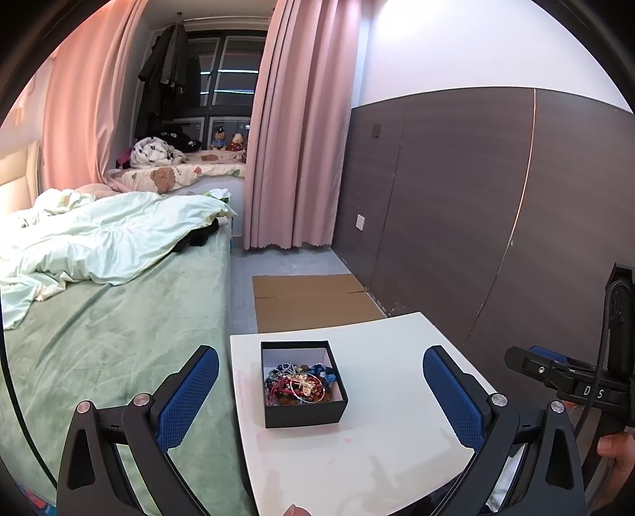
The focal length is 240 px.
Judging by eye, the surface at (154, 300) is 46.5cm from the camera.
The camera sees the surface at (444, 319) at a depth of 89.1cm.
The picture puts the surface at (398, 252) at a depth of 118.9cm.
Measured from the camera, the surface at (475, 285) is 74.6cm away.
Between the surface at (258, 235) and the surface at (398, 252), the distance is 101.1cm.
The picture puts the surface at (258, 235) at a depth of 172.5cm.
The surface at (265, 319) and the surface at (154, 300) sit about 71.7cm from each other.
